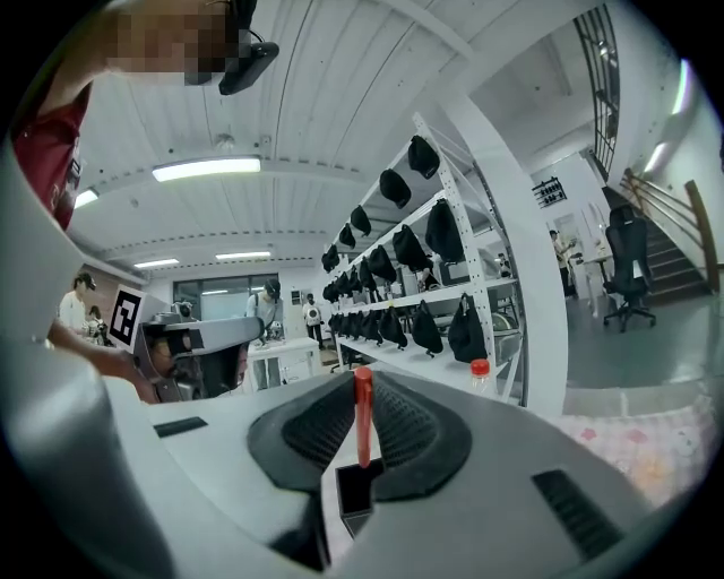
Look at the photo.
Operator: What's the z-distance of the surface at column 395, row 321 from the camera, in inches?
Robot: The depth is 39.2 in.
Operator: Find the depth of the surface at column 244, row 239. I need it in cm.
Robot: The surface at column 244, row 239 sits about 322.8 cm away.
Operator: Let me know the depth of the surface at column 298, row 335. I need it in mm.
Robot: I'd estimate 4655 mm.
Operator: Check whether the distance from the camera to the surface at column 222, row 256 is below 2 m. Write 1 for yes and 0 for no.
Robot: 0
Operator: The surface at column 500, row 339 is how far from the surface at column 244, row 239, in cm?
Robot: Just about 435.4 cm.
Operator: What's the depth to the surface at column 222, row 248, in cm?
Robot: Close to 321.4 cm.
